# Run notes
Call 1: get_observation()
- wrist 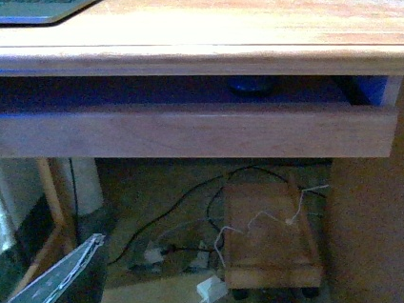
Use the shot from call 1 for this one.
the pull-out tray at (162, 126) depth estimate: 354 millimeters.
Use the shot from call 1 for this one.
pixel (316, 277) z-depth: 1047 millimeters.
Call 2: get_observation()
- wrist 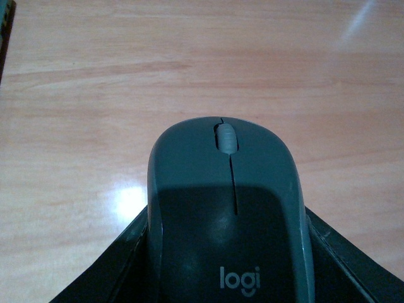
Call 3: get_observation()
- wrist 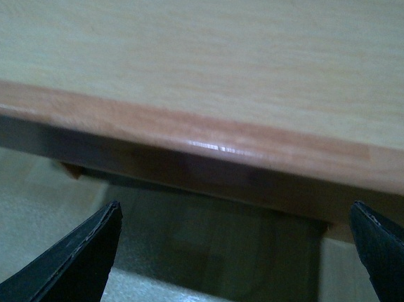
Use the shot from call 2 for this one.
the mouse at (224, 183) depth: 81 millimeters.
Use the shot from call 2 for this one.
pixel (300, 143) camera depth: 183 millimeters.
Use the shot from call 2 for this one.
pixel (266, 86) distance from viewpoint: 210 millimeters.
